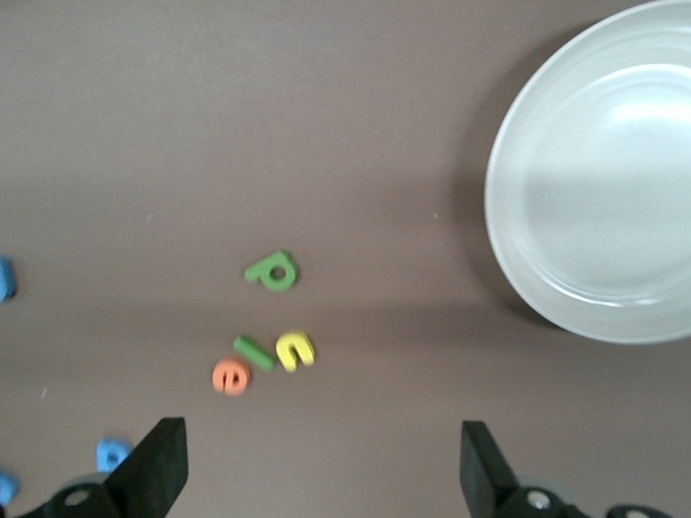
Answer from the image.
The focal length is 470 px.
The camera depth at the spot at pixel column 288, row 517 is 0.38 meters.
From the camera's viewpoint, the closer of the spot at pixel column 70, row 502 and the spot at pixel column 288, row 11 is the spot at pixel column 70, row 502.
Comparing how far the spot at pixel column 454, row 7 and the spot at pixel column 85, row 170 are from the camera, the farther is the spot at pixel column 85, row 170.
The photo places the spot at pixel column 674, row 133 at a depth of 0.27 meters.
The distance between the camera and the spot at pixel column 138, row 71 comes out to 0.29 meters.
